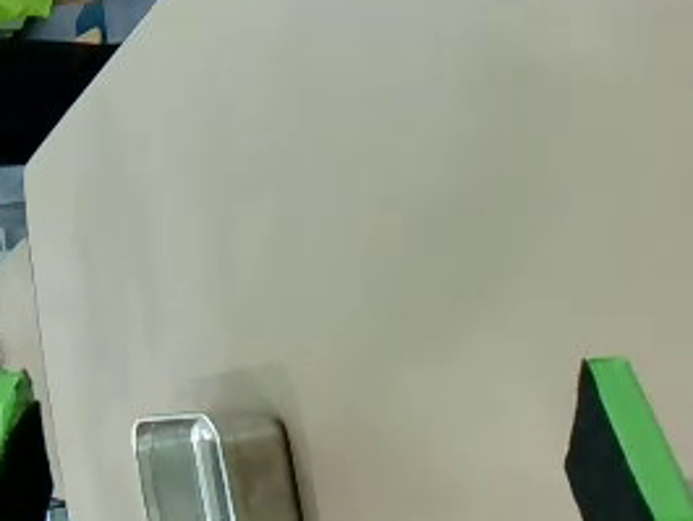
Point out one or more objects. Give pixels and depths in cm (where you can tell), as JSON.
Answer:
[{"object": "pan", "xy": [218, 493]}, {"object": "table", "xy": [608, 27], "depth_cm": 38.5}]

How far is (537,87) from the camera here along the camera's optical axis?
0.425 meters

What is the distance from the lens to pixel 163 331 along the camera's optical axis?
0.830 metres

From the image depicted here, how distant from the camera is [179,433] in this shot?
74.3cm

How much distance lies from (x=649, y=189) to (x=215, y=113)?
41.2 centimetres

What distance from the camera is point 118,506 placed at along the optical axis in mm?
990

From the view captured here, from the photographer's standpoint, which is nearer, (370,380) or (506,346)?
(506,346)

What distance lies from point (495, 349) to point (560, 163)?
0.333ft

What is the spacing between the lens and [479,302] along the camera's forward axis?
474 mm

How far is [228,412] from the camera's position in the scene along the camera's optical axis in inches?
28.75

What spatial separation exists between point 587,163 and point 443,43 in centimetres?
11.6

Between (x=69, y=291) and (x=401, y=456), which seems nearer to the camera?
(x=401, y=456)

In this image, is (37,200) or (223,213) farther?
(37,200)

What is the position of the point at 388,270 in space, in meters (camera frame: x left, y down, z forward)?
(-0.024, 0.006, 0.538)

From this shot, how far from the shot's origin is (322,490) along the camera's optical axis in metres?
0.618

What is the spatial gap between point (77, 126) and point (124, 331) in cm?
24.5

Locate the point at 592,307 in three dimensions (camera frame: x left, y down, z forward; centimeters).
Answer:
(-10.8, 2.2, 40.9)

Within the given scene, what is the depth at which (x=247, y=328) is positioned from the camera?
0.691 metres
